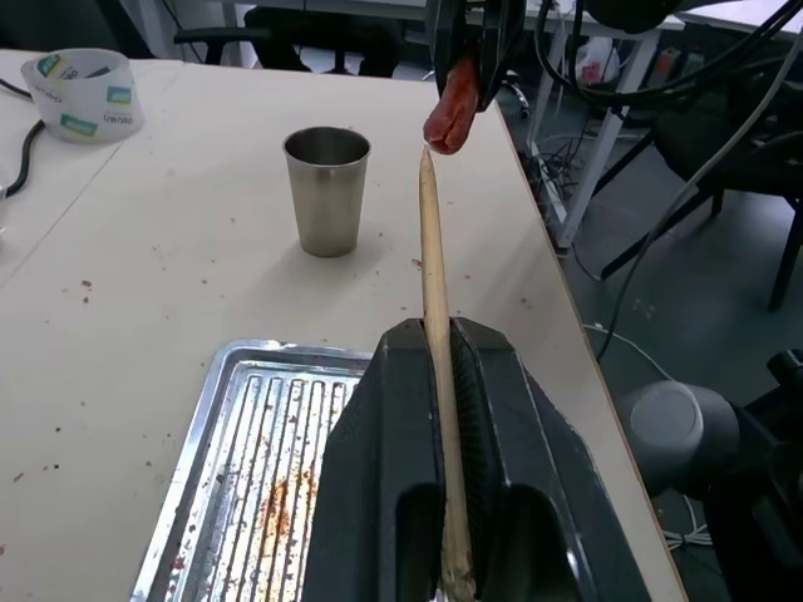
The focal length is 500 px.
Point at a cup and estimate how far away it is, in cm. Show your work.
Location: (326, 188)
Endpoints: (327, 127), (327, 256)
Size in pixels = 256 - 127 = 129 px
Physical size ≈ 9.7 cm
Distance from the camera = focal length * physical size / size in pixels = 500 * 9.7 / 129 = 37.6 cm
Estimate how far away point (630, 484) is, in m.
0.263
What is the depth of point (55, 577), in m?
0.209
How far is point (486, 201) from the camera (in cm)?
46.0
